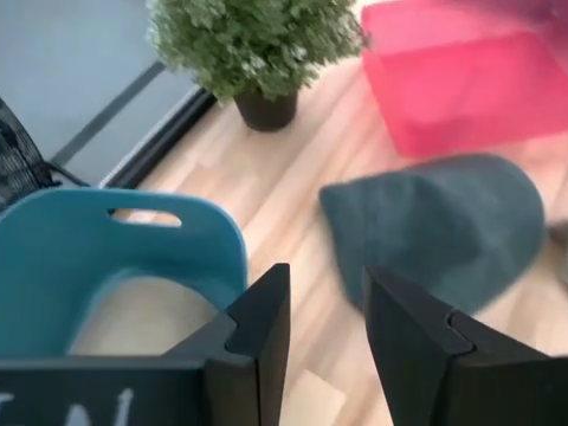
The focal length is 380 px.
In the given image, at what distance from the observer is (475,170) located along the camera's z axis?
1.148 ft

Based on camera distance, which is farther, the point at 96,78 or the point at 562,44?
the point at 96,78

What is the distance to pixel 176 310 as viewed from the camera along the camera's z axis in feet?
1.086

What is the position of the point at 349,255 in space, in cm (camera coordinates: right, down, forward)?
(5.6, 3.6, 32.8)

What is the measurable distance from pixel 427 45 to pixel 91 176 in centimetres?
139.1

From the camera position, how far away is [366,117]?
447mm

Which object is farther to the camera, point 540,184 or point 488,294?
point 540,184

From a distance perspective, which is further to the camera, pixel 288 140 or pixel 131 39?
pixel 131 39

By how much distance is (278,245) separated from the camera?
0.373m

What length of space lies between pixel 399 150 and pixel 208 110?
0.229m

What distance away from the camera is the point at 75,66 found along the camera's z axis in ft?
6.025

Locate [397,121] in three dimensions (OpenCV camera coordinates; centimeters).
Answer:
(11.6, -9.4, 39.2)

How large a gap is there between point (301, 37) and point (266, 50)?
1.15 inches

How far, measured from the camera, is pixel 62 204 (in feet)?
0.900

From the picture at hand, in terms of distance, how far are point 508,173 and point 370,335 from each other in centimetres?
32.4

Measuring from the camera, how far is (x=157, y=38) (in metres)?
0.324

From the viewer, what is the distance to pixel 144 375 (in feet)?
0.113

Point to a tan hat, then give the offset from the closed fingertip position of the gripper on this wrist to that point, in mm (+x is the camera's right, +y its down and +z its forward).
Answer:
[136, 322], offset (-137, 72, 215)

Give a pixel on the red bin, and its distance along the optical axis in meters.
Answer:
(503, 71), 0.463 meters
